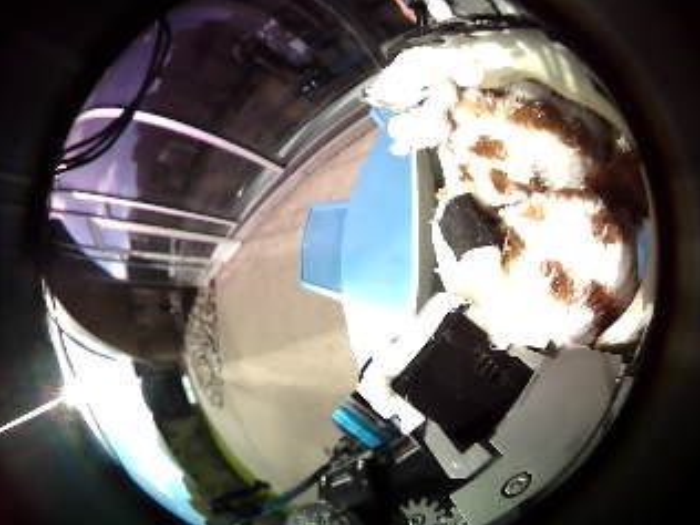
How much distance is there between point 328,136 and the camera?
120.7cm

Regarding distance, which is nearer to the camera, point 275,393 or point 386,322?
point 386,322

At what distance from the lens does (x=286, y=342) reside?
5.427 feet

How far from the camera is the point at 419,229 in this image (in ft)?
0.488

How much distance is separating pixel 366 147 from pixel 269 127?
855mm

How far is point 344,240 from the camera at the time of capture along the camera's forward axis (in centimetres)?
39.0

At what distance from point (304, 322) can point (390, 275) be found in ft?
4.621

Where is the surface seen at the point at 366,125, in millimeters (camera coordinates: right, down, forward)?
(139, -1143, 1144)

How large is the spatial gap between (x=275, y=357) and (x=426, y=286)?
2.184m

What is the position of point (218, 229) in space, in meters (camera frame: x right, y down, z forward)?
(-1.897, -0.466, 2.006)

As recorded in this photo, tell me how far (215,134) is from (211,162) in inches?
15.61

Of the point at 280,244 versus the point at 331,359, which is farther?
the point at 280,244

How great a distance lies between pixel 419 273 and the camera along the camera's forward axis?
0.490ft

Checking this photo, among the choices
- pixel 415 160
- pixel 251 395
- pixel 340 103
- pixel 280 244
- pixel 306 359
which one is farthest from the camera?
pixel 251 395

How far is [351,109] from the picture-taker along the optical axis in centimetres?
100.7

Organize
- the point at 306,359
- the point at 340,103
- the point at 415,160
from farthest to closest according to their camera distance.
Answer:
the point at 306,359, the point at 340,103, the point at 415,160

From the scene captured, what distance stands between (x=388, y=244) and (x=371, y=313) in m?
0.145

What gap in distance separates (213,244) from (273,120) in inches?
88.41

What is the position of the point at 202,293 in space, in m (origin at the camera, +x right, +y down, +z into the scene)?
(-3.999, 0.875, 3.612)

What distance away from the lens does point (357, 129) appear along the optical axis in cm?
117.7

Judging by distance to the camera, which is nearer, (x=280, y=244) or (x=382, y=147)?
(x=382, y=147)

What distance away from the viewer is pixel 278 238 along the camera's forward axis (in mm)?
1822

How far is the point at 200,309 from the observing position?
3733 mm
